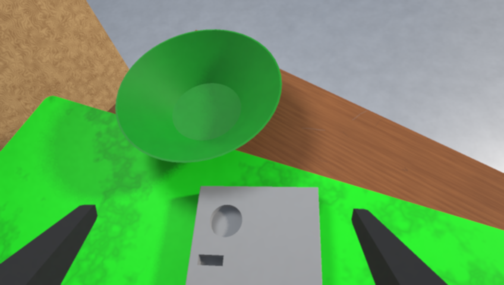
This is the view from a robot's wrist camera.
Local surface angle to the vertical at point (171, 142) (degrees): 49°
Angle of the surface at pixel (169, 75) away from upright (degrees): 49°
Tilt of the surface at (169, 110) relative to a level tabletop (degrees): 40°
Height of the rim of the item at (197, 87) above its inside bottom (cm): 3 cm
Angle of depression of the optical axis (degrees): 59°
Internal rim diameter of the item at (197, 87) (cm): 15 cm
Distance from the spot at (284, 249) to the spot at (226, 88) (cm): 17 cm
